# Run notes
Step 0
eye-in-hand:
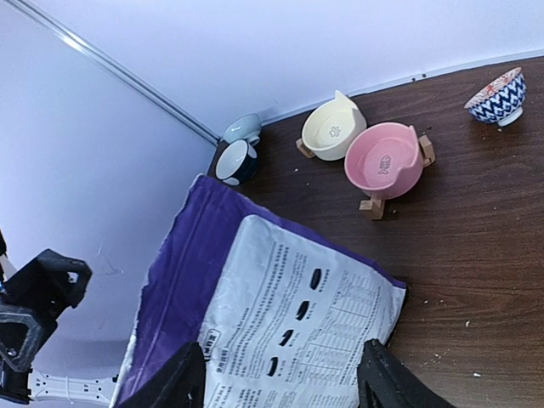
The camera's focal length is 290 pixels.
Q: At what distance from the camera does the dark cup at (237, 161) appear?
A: about 67.0 cm
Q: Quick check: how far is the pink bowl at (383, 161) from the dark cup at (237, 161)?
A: about 34.7 cm
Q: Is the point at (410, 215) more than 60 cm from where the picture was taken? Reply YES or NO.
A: NO
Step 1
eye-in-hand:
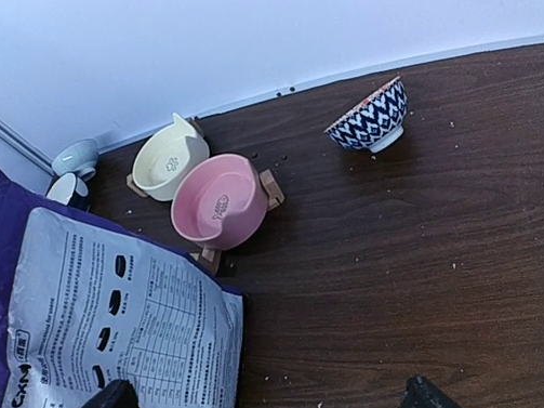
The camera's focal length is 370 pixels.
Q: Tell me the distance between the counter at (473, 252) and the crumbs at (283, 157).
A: about 28.4 cm
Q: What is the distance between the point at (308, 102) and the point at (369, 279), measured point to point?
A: about 30.0 cm
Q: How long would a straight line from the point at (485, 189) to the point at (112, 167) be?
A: about 66.6 cm
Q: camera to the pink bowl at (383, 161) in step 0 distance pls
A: about 45.3 cm
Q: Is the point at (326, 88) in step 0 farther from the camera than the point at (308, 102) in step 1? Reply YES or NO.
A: YES
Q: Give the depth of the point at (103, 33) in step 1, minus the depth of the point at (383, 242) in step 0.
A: 10.8 cm
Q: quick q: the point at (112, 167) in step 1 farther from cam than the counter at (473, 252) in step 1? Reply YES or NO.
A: YES
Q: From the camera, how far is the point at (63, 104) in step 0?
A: about 59.3 cm
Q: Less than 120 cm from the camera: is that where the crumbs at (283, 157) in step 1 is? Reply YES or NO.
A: YES
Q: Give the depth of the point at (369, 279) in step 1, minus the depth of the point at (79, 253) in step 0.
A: -23.3 cm
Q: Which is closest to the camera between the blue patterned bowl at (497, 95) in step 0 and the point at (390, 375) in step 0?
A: the point at (390, 375) in step 0
